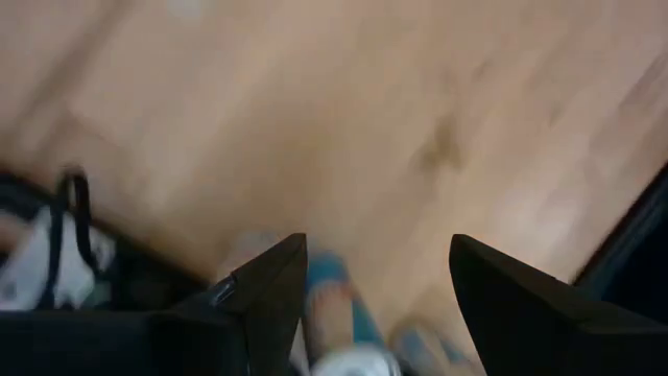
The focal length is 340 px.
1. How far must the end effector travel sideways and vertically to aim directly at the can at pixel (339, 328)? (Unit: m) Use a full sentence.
Lining the jaws up with the can at pixel (339, 328) requires a translation of 0.009 meters to the left and 0.076 meters down.
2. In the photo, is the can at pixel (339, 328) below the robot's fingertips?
Yes.
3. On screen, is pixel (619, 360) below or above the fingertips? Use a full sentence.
In the photo, pixel (619, 360) is below the fingertips.
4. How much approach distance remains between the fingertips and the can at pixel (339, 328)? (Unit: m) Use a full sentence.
Counting only the direction the gripper points, the can at pixel (339, 328) is ahead of the jaw tips by 0.049 meters.
